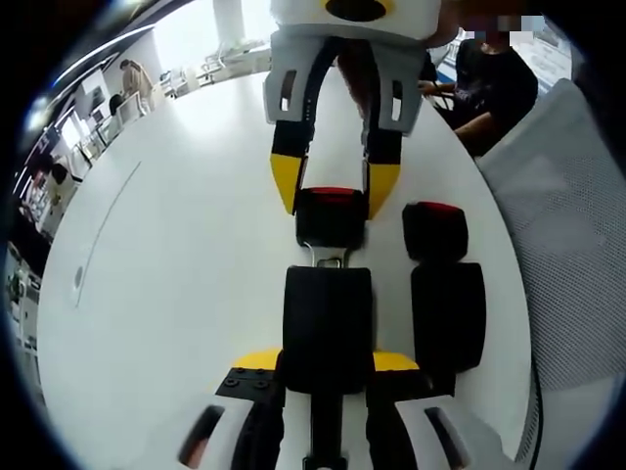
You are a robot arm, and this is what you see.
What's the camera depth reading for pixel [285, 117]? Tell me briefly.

I'd say 10.5 centimetres.

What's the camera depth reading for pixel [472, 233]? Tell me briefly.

I'd say 16.1 centimetres.

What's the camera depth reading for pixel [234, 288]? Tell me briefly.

I'd say 14.1 centimetres.

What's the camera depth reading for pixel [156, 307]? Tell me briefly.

I'd say 13.2 centimetres.

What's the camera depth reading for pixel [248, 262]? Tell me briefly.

I'd say 15.1 centimetres.

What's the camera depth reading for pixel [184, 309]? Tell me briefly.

I'd say 13.2 centimetres.

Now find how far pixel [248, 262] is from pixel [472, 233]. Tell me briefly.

Around 20.1 centimetres.

